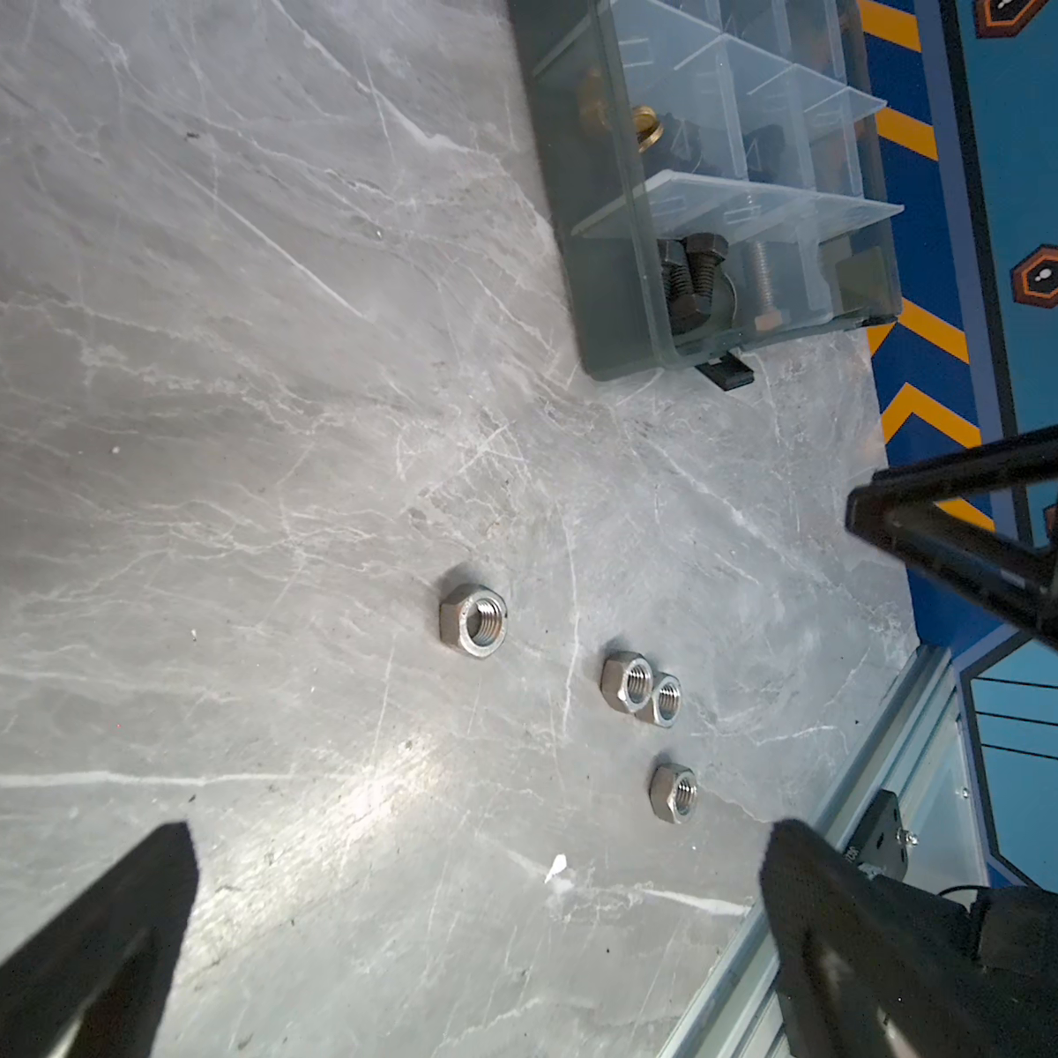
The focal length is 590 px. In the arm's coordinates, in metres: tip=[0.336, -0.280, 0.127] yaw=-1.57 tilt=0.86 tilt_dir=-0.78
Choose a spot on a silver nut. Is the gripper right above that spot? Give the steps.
Silver nut: pixel (471, 611)
Going straight down, the gripper lands at: (259, 730)
Gap right in the image ≈ 0.075 m
Gap up in the image ≈ 0.031 m
Image right, in the arm's axes = (cos(yaw), sin(yaw)) = (cos(-1.57), sin(-1.57)) = (0.001, -1.000)
Image up, in the arm's axes = (-sin(yaw), cos(yaw)) = (1.000, 0.001)
Move = gap right × image right + gap up × image up = 0.075 × (0.001, -1.000) + 0.031 × (1.000, 0.001) = (0.031, -0.075) m
Goal = tip + move = (0.336, -0.280) + (0.031, -0.075) = (0.367, -0.355) m
Length of the move = √(0.031² + (-0.075)²) = 0.081 m
Lined up (within 0.02 m)? 0.081 ≥ 0.02, so no
